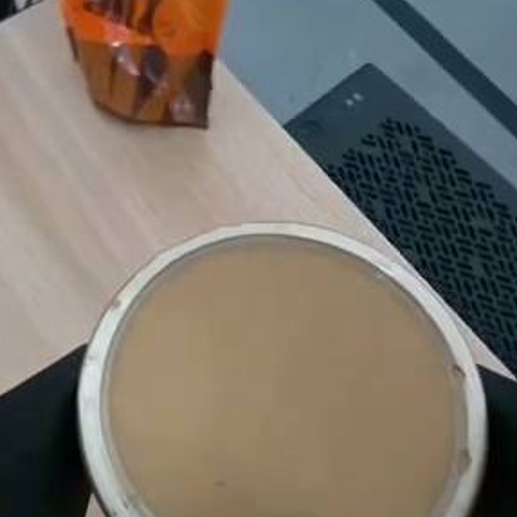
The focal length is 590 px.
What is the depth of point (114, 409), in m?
0.085
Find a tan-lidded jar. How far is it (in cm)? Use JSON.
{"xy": [281, 399], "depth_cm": 8.7}
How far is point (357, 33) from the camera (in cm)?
139.3
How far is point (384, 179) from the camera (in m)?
0.595
